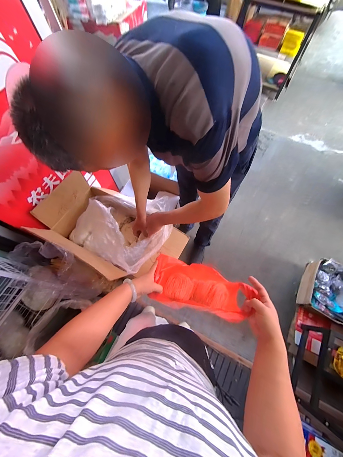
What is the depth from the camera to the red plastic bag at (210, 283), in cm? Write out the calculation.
Opposite edges: (154, 271), (257, 298)
True size across the view: about 38.5 cm
Size in pixels = sqrt((257 - 154)^2 + (298 - 271)^2) = 106 px
Focal length: about 190 px
Depth = focal length * true size / size in pixels = 190 * 38.5 / 106 = 69.0 cm
